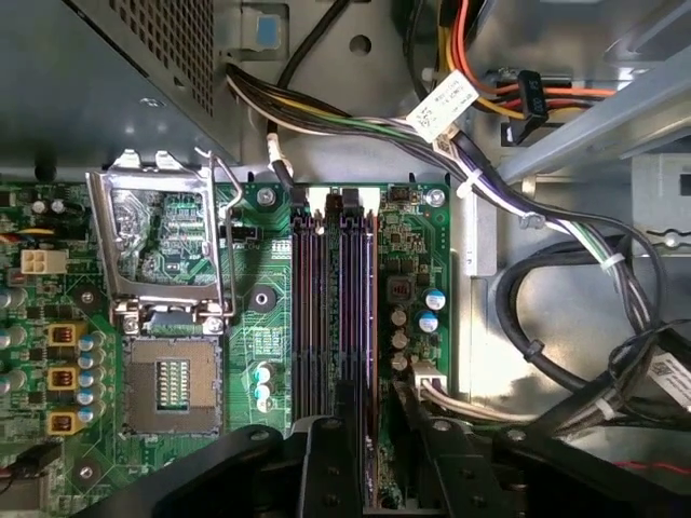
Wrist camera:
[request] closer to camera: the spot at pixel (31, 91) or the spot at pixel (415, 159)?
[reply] The spot at pixel (31, 91) sits closer.
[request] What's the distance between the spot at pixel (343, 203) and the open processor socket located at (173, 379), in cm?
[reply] My estimate is 10.5 cm.
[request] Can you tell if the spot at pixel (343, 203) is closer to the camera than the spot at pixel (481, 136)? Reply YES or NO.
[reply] YES.
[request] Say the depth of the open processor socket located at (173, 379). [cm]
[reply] Depth: 18.2 cm.
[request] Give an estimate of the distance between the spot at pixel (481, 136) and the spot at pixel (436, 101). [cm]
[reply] That's roughly 4.6 cm.
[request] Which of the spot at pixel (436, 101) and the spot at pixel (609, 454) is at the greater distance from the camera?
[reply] My answer is the spot at pixel (609, 454).
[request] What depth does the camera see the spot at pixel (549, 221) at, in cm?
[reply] 16.0 cm or so.
